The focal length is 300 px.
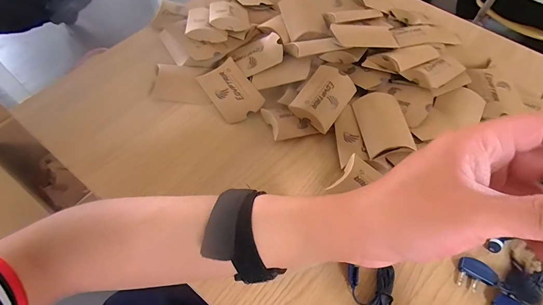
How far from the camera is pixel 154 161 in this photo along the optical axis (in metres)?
0.36

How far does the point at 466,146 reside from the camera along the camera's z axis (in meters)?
0.16

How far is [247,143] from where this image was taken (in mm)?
377

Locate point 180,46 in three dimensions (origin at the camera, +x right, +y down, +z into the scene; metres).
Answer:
(-0.132, -0.154, 0.431)

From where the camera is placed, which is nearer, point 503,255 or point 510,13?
point 503,255

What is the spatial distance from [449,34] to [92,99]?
0.54 m

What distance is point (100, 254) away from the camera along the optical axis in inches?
8.68

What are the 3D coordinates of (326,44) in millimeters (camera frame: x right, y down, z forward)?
(72, -143, 391)

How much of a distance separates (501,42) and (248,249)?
1.827ft

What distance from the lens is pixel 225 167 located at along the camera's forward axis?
1.184 ft

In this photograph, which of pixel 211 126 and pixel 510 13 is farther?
pixel 510 13

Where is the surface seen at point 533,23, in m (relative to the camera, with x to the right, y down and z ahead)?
(0.838, -0.414, 0.951)

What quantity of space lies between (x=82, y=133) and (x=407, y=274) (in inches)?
15.65

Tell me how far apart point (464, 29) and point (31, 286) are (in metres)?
0.66

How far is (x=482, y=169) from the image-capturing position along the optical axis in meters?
0.16

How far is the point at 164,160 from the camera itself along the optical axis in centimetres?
35.8

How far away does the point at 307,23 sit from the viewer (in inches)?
17.00

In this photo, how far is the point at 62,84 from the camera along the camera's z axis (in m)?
0.41

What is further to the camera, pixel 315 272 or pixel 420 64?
pixel 420 64

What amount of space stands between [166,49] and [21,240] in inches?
12.42

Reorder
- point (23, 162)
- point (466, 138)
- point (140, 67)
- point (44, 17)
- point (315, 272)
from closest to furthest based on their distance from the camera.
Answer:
point (466, 138) < point (315, 272) < point (140, 67) < point (23, 162) < point (44, 17)

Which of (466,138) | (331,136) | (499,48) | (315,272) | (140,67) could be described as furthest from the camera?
(499,48)

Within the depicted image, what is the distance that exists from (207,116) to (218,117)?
0.045ft
